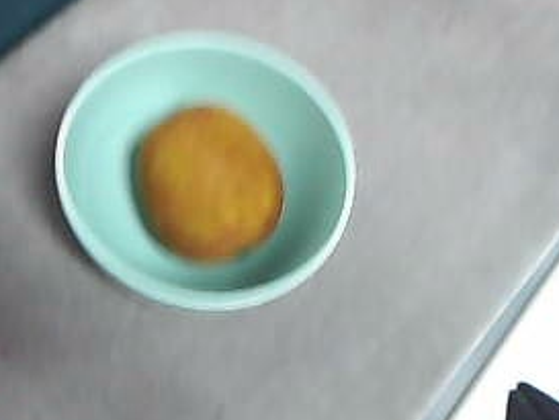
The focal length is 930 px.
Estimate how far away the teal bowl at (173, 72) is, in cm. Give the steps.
True span ≈ 12.5 cm
Edge pixels: (56, 172), (353, 172)
Span in the image = 353 - 56 = 297 px
Depth = focal length × true span / span in the image = 930 × 12.5 / 297 = 39.1 cm
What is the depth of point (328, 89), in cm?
45.9
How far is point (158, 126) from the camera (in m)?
0.41
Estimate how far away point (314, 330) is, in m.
0.40
